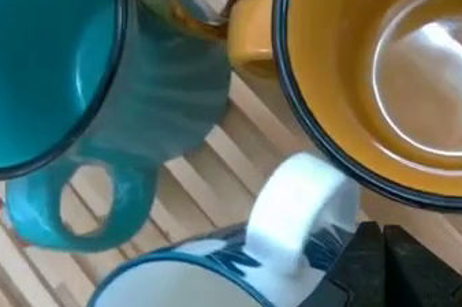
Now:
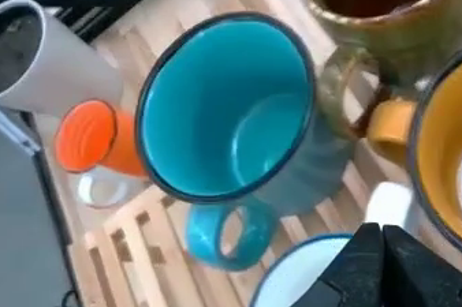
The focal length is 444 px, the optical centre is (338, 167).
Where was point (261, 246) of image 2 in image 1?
[143, 205]
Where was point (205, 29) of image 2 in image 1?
out of view
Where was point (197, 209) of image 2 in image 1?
[15, 188]
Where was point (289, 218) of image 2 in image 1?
[174, 162]
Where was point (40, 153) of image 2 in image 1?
out of view
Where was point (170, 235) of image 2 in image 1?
hidden
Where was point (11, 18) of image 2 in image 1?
out of view
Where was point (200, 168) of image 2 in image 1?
[19, 127]
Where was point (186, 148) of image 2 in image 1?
out of view
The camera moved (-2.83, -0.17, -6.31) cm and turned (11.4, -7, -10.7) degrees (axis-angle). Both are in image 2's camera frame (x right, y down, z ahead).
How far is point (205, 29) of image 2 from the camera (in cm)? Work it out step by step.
Same point in image 1: out of view, so can't triangulate
Depth by eye ≈ 25.0 cm
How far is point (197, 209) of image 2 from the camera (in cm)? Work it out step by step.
Same point in image 1: (15, 188)
Lens distortion: small
With the camera's turn undone = (15, 188) rotated by (-11.4, 7, 10.7) degrees = (81, 220)
Disparity in x = 81 − 197 = -116 px
Pixels from centre = 81 − 338 = -257 px
Depth = (focal length × move right − pixels from centre × move ahead) / disparity = (444 × (-2.83) − (-257) × (-6.31)) / (-116) = (-1256.52 − 1621.67) / (-116) = -2878.19 / (-116) = 24.8 cm
